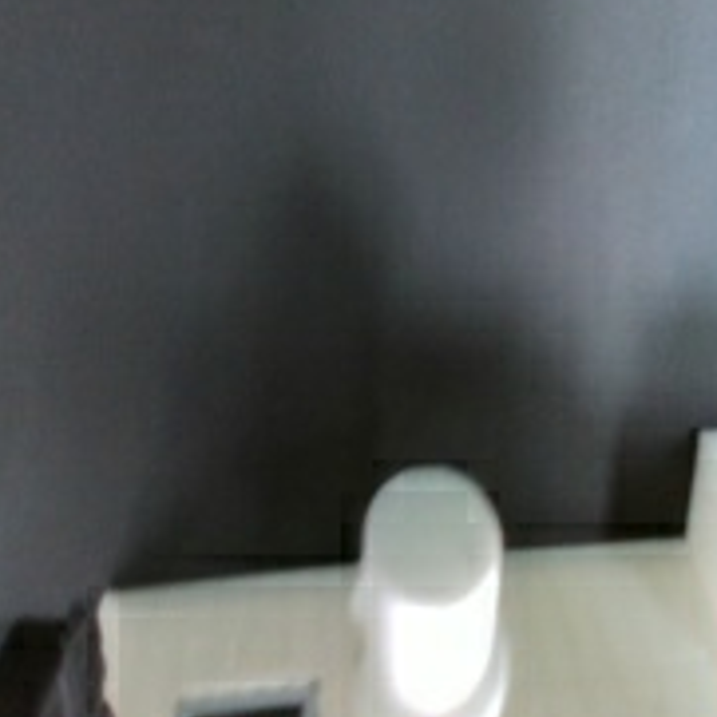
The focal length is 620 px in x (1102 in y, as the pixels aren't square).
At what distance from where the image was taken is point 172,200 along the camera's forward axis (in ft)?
0.355

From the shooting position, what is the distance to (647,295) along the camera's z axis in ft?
0.388

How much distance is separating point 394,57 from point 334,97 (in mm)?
11

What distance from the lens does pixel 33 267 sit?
0.361 ft

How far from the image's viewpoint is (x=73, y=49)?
0.101m

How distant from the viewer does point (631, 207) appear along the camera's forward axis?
0.113 meters

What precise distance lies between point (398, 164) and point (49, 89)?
5.7 centimetres

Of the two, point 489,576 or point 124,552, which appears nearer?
point 489,576

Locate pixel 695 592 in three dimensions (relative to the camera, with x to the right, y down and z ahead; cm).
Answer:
(6.7, 2.6, 12.4)

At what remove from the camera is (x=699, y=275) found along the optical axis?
118mm

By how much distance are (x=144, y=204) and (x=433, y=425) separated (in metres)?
0.058

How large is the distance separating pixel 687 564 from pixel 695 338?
0.090ft

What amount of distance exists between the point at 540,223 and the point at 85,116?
0.079 meters

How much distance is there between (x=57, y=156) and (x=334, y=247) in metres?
0.047

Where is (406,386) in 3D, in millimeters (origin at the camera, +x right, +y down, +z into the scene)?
(9, 3, 120)

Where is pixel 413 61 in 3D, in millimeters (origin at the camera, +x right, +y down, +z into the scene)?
(9, -28, 104)

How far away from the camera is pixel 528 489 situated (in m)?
0.128

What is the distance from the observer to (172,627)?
0.121 meters

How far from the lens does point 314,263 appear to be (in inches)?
4.43

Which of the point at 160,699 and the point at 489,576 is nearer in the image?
the point at 489,576

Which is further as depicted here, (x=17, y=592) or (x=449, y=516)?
(x=17, y=592)
